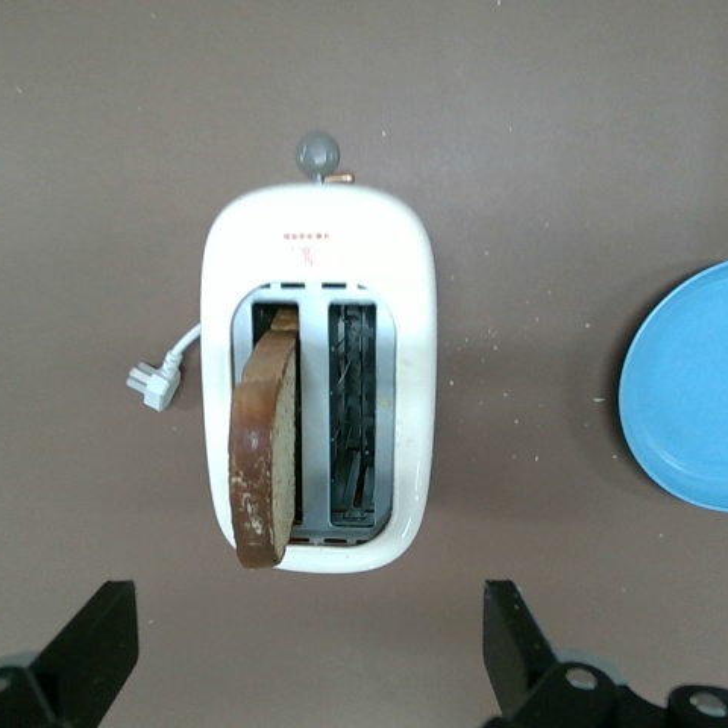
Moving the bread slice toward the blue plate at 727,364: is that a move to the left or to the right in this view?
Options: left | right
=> right
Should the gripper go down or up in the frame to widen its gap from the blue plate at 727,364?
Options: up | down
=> down
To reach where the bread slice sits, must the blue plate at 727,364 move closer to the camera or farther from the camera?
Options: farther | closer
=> closer
